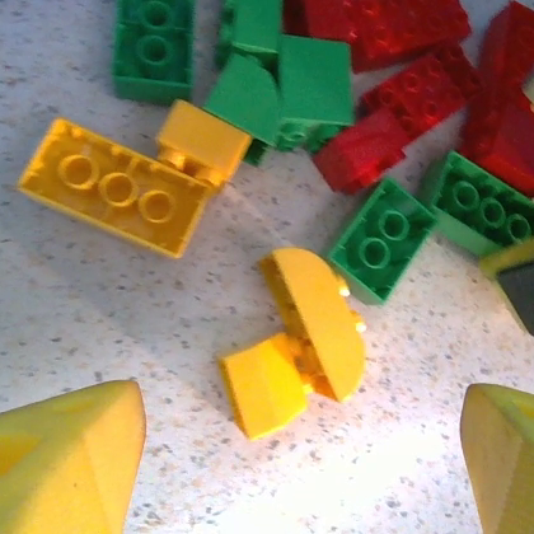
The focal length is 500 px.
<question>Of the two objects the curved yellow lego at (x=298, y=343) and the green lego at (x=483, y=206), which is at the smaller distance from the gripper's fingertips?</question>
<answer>The curved yellow lego.</answer>
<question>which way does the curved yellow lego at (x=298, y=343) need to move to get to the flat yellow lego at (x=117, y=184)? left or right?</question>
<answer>Left.</answer>
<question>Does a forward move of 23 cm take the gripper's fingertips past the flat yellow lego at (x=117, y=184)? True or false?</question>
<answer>True.</answer>
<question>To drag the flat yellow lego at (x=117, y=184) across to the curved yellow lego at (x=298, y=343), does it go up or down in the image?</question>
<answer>Down.</answer>
